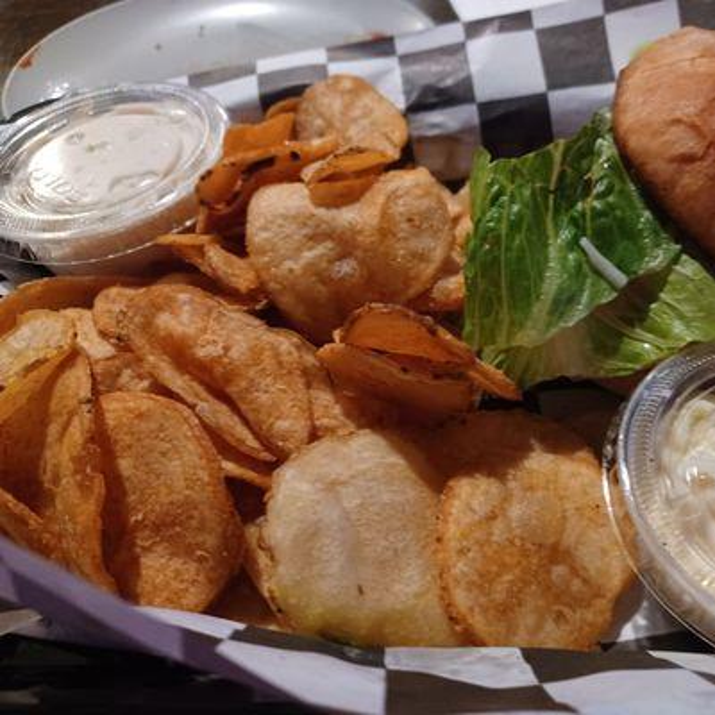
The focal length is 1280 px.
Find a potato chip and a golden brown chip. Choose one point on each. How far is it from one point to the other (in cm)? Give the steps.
Potato chip: pixel (74, 474), depth: about 24.5 cm
Golden brown chip: pixel (524, 533), depth: about 26.6 cm
Offset across the image: about 8.8 cm
Depth offset = 26.6 - 24.5 = 2.1 cm
Straight-line distance = sqrt(offset across the image^2 + depth offset^2) = sqrt(8.8^2 + 2.1^2) = 9.0 cm
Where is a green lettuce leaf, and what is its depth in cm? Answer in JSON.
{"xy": [581, 267], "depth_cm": 29.7}
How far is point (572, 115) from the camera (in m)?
0.353
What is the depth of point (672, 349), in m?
0.289
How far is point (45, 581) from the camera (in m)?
0.204
